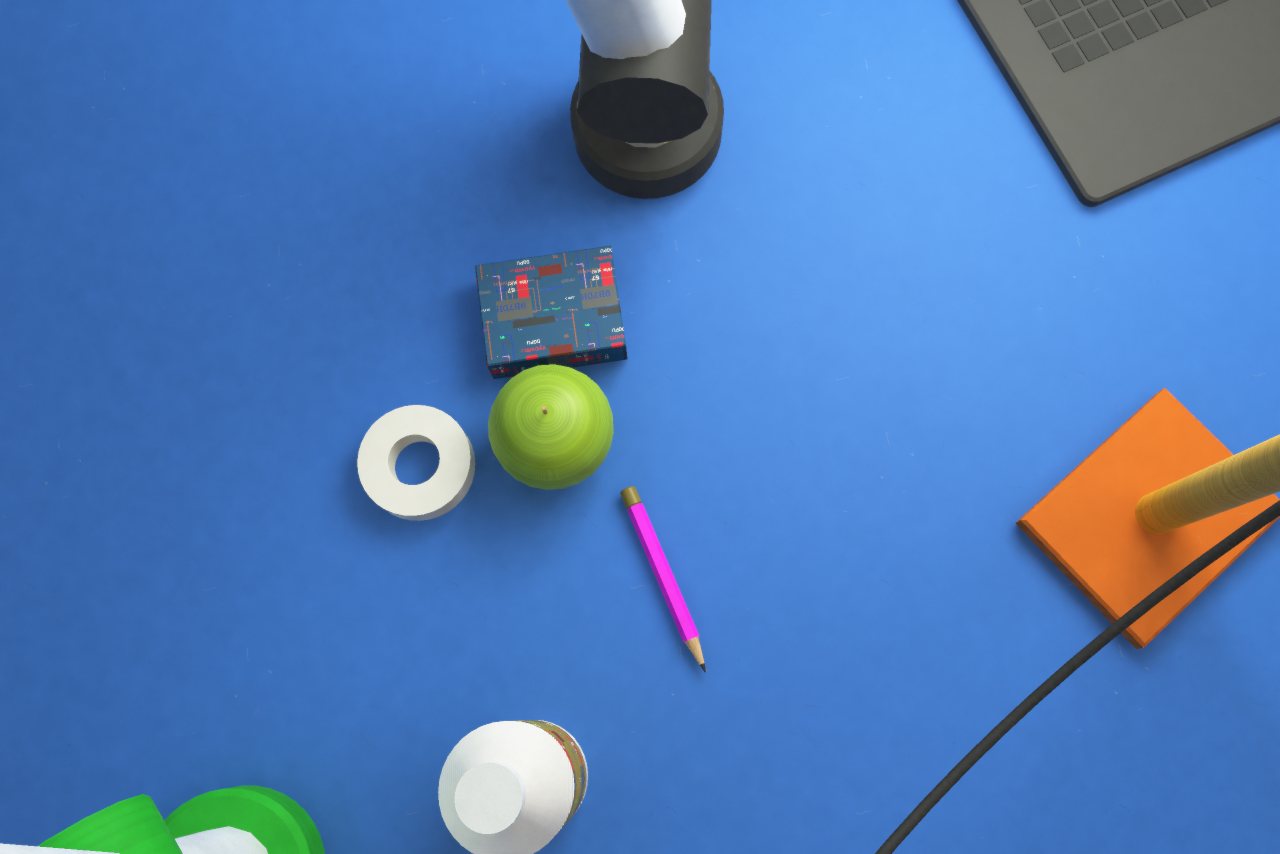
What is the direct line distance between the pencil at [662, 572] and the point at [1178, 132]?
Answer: That's roughly 447 mm.
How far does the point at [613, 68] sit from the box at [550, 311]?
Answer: I'd say 154 mm.
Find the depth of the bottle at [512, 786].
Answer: Looks like 506 mm.
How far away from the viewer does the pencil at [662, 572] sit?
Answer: The depth is 695 mm.
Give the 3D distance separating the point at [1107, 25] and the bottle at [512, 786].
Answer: They're about 630 mm apart.
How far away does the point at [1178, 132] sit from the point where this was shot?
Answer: It's roughly 756 mm from the lens.
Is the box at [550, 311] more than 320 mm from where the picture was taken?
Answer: Yes
